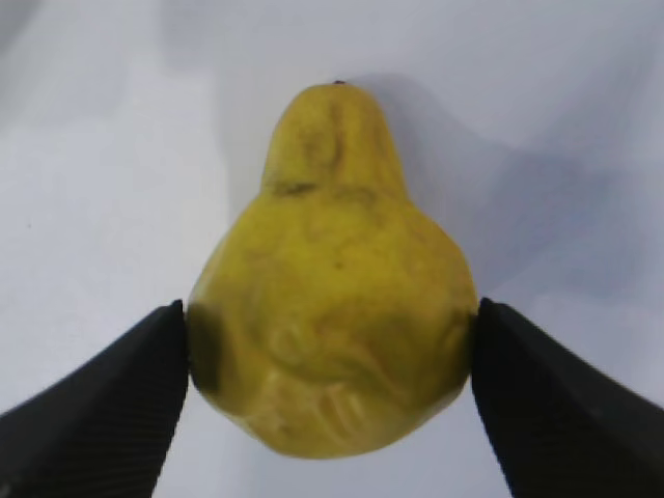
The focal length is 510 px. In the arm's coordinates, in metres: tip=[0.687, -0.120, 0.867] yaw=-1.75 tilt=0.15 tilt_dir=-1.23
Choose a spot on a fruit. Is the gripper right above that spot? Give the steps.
Fruit: pixel (332, 302)
Going straight down, the gripper lands at: (329, 336)
Error right in the picture ~ -0.002 m
Error up in the picture ~ 0.019 m
Picture right, in the arm's axes = (cos(yaw), sin(yaw)) = (cos(-1.75), sin(-1.75)) = (-0.178, -0.984)
Picture up, in the arm's axes = (-sin(yaw), cos(yaw)) = (0.984, -0.178)
Move = error right * picture right + error up * picture up = -0.002 * (-0.178, -0.984) + 0.019 * (0.984, -0.178) = (0.019, -0.001) m
Target = tip + move = (0.687, -0.120) + (0.019, -0.001) = (0.706, -0.121) m
Distance to move = sqrt(0.019**2 + (-0.001)**2) = 0.019 m
Lined up (within 0.02 m)? 0.019 < 0.02, so yes
